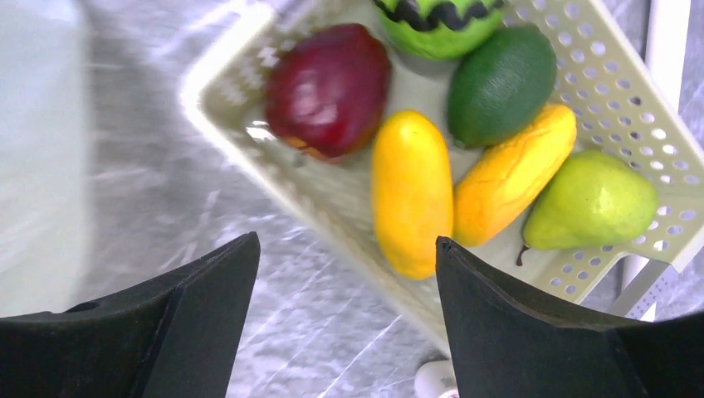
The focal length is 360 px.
<question>Seen in this image, does the green pear at (591, 201) lie right or left of the gripper?</question>
<answer>Right.</answer>
<question>To bring the green pear at (591, 201) to the maroon fruit at (330, 89), is the motion to the right or to the left in the image?</question>
<answer>Left.</answer>
<question>To head to the green pear at (591, 201), should the plain dark green oval fruit at (501, 83) move down or up in the image?</question>
<answer>Down.</answer>
<question>Compared to the green pear at (591, 201), which way vertically is the maroon fruit at (330, 89) in the image, down or up?</question>
<answer>Up.</answer>
